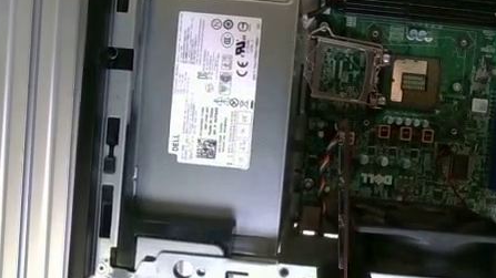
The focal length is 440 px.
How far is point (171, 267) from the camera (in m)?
0.21
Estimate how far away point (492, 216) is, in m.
0.38
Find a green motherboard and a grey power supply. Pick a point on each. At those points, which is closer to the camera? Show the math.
Green motherboard: at (456, 116), depth ≈ 37.1 cm
Grey power supply: at (213, 116), depth ≈ 22.6 cm
Depths: 22.6 < 37.1
Answer: grey power supply
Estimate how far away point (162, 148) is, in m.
0.23
